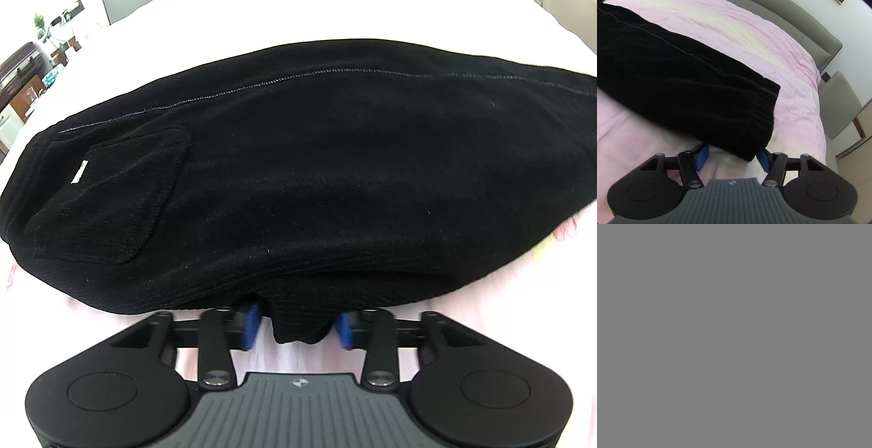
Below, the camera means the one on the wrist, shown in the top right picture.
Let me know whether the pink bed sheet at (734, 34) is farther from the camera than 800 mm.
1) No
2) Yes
1

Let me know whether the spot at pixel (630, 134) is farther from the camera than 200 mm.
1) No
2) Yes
1

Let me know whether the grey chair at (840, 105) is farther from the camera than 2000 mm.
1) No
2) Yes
1

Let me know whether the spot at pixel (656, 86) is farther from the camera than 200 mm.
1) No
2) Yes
1

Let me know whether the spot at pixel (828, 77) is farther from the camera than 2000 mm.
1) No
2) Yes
1

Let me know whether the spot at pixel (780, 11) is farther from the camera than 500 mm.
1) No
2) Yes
2

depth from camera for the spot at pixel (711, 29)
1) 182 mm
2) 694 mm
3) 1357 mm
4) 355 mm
4

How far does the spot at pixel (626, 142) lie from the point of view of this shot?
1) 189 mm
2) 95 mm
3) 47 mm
2

